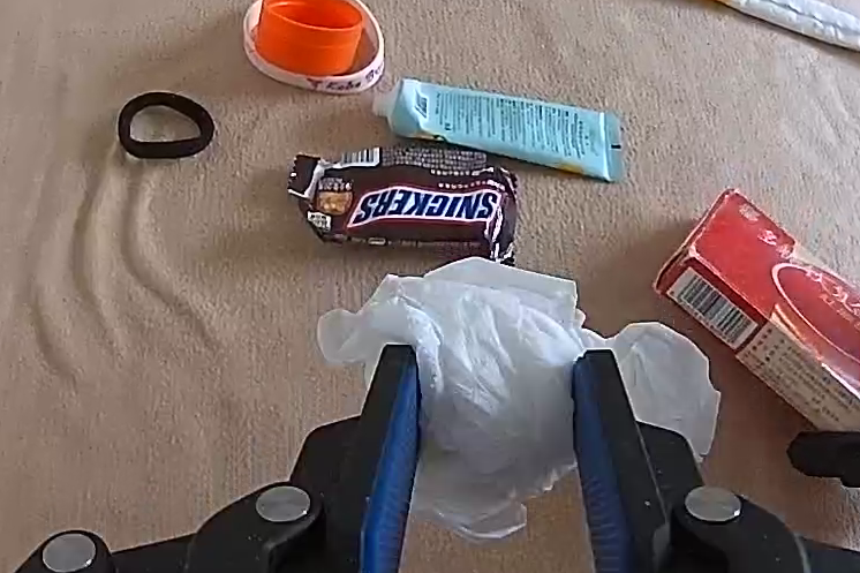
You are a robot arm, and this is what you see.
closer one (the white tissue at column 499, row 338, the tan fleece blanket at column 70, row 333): the white tissue
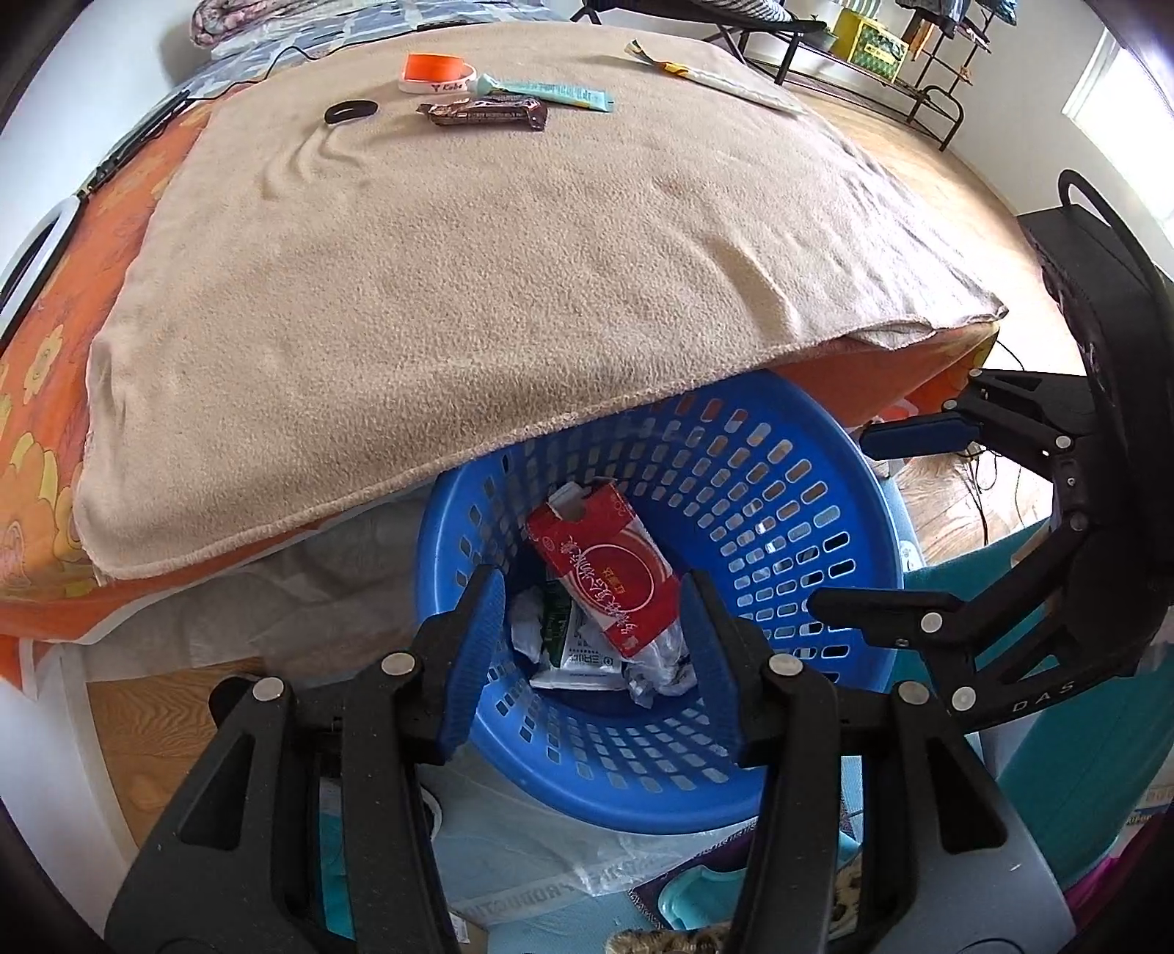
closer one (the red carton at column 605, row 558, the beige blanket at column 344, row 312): the beige blanket
